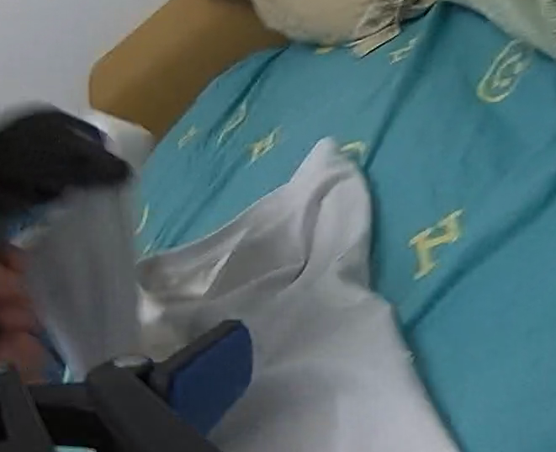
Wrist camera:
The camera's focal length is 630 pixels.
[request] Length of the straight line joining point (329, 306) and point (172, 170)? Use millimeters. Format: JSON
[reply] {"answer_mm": 553}
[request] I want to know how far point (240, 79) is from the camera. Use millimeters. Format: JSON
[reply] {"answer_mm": 997}
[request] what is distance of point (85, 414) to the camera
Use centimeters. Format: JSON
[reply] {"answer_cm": 8.9}
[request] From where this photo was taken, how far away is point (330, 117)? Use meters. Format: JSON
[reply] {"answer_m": 0.662}
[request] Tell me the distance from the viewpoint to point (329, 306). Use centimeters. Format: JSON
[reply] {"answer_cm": 38.3}
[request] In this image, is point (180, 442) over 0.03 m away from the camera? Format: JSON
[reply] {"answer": true}
